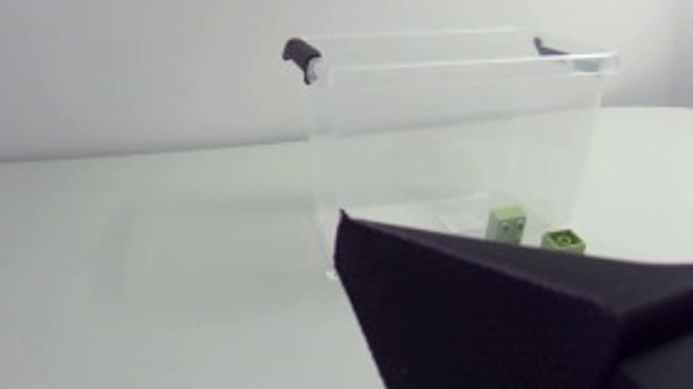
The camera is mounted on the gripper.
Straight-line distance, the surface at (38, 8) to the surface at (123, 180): 11 inches.
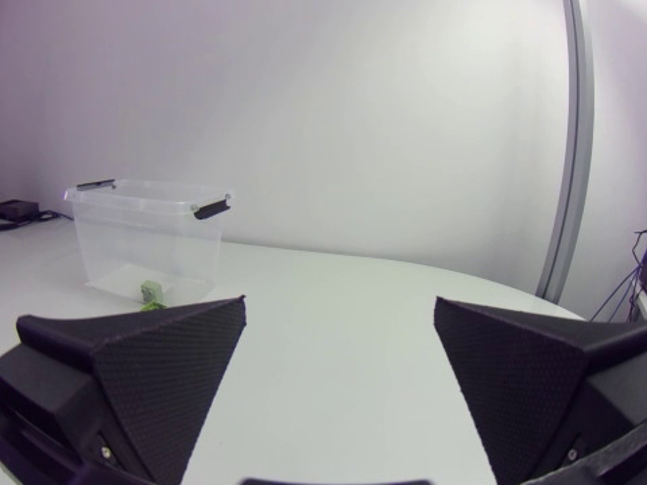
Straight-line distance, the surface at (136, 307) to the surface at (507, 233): 37 inches.
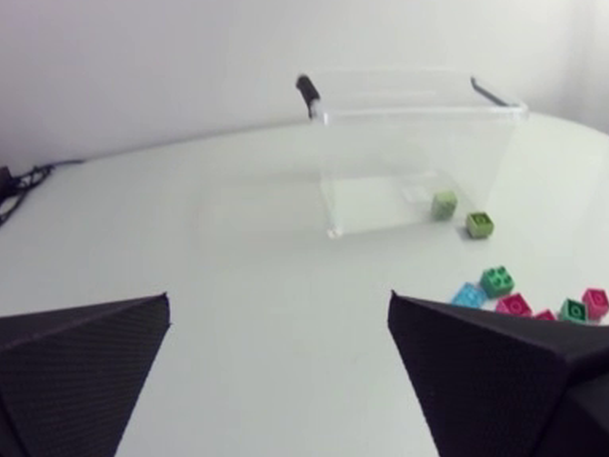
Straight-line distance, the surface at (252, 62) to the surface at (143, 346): 28 inches.
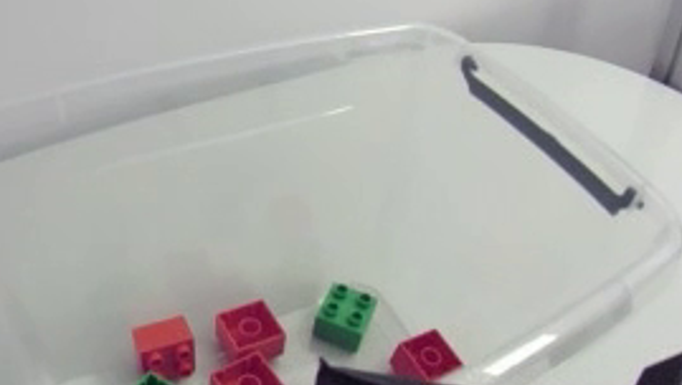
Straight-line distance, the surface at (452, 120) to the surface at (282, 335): 6 inches.
